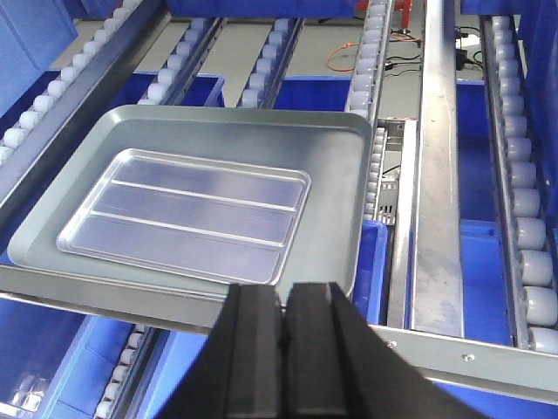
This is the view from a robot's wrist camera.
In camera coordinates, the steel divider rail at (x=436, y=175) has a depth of 41.0 centimeters.
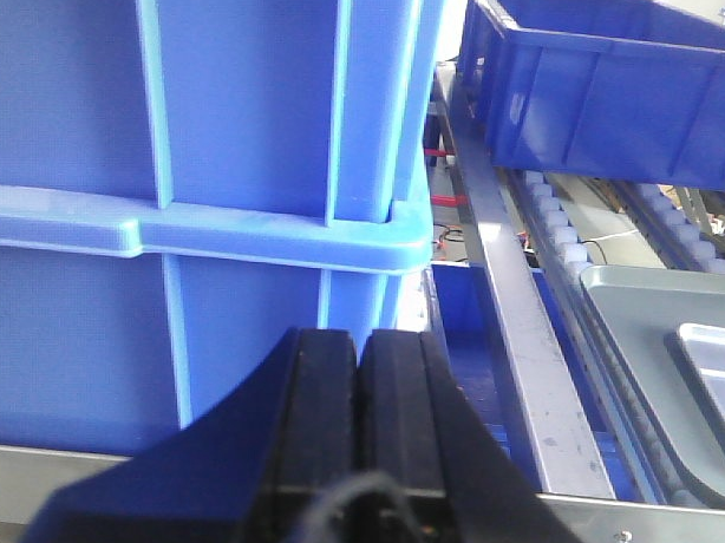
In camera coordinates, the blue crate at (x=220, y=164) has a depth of 23.3 centimeters.
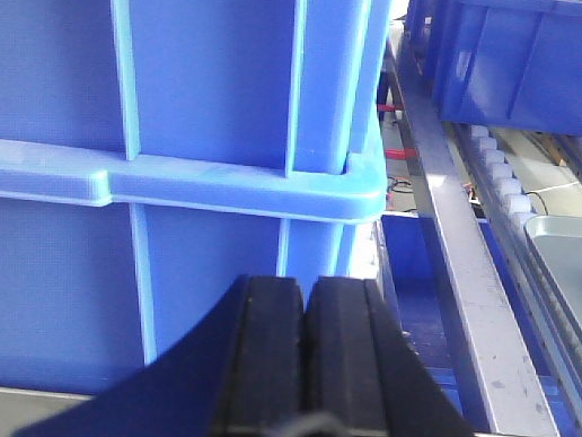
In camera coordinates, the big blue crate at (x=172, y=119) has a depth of 24.1 centimeters.
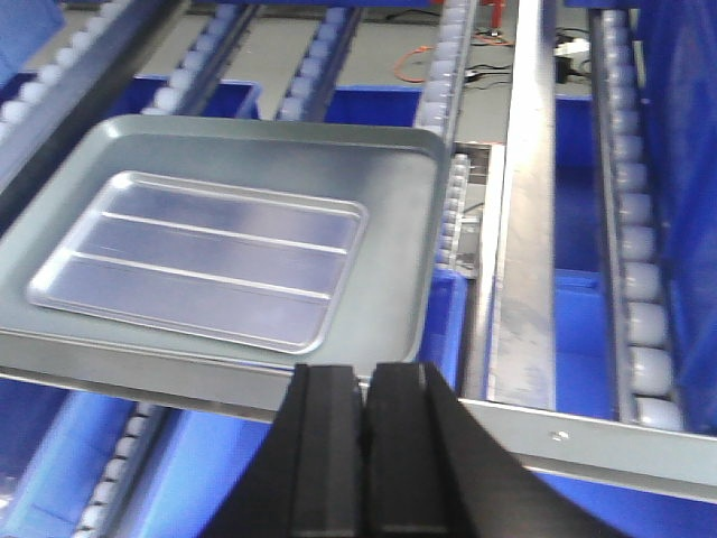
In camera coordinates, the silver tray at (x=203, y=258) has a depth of 43.5 centimeters.
